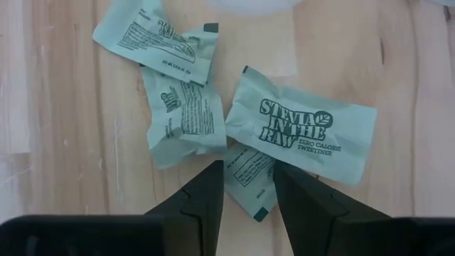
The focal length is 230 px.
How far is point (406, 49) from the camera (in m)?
0.119
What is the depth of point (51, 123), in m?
0.115
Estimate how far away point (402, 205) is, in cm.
11.8
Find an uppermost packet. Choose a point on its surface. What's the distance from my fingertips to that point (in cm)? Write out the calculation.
Where the fingertips would meet: pixel (250, 168), depth ≈ 10.9 cm
Uppermost packet: pixel (135, 33), depth ≈ 11.2 cm
Forward = object depth − fingertip depth = 11.2 − 10.9 = 0.3 cm
Right of the fingertips ≈ -5.5 cm
Down from the fingertips ≈ -6.5 cm
Distance = √(forward² + right² + down²) = √(0.3² + (-5.5)² + (-6.5)²) = 8.5 cm
